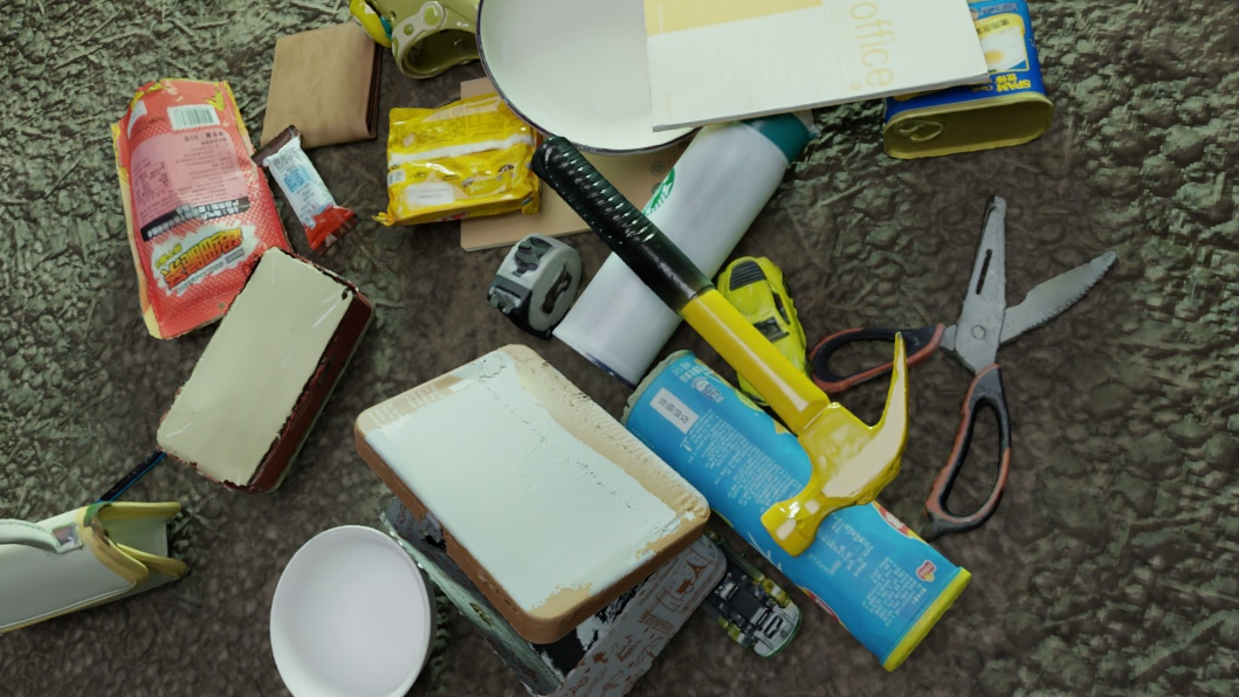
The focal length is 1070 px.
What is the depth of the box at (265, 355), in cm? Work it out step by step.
Edges: (326, 269), (205, 477)
Physical size parallel to the image plane ≈ 17.4 cm
Size in the image = √((326 - 205)² + (477 - 269)²) = 241 px
Depth = focal length · physical size / size in the image = 1070 · 17.4 / 241 = 77.3 cm
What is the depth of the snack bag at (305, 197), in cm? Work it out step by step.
Edges: (271, 140), (338, 239)
Physical size parallel to the image plane ≈ 9.6 cm
Size in the image = √((338 - 271)² + (239 - 140)²) = 120 px
Depth = focal length · physical size / size in the image = 1070 · 9.6 / 120 = 85.6 cm
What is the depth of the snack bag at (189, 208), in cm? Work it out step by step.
Edges: (171, 78), (215, 322)
Physical size parallel to the image plane ≈ 20.2 cm
Size in the image = √((215 - 171)² + (322 - 78)²) = 248 px
Depth = focal length · physical size / size in the image = 1070 · 20.2 / 248 = 87.2 cm
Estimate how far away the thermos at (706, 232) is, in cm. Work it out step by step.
Edges: (785, 113), (601, 368)
Physical size parallel to the image plane ≈ 21.0 cm
Size in the image = √((785 - 601)² + (368 - 113)²) = 314 px
Depth = focal length · physical size / size in the image = 1070 · 21.0 / 314 = 71.6 cm
